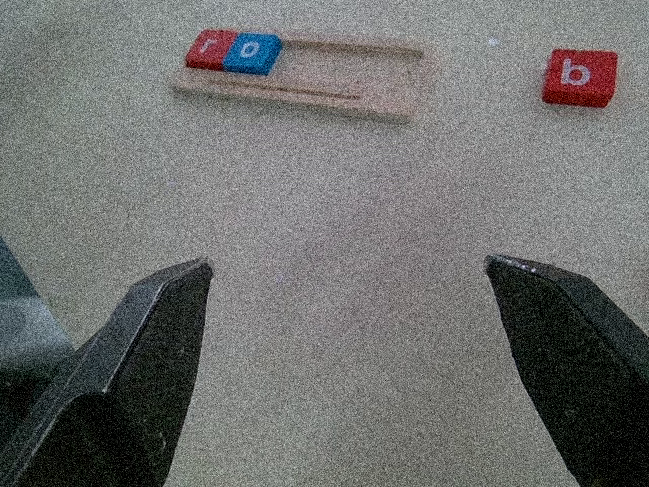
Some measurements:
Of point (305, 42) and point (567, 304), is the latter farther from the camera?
no

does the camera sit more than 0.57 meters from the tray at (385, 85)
no

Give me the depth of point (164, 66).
0.311 meters

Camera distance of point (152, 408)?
0.065 meters

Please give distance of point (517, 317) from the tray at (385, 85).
0.192 meters

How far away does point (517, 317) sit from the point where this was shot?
0.088 meters

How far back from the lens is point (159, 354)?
0.069 meters

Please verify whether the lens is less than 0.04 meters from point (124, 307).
no

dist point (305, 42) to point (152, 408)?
0.271 meters

